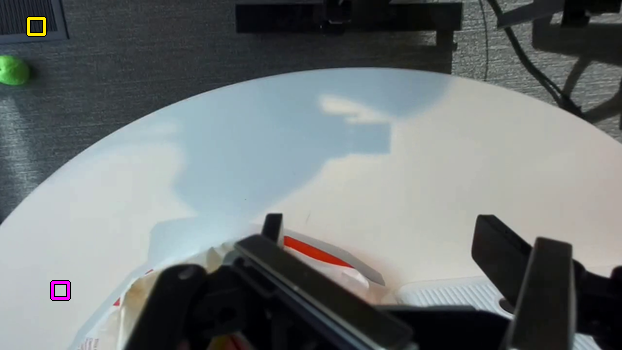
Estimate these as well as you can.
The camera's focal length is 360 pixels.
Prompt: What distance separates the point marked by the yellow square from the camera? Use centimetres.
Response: 106.3

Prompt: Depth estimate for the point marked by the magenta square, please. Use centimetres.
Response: 38.4

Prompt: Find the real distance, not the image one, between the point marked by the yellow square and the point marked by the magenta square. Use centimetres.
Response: 104.5

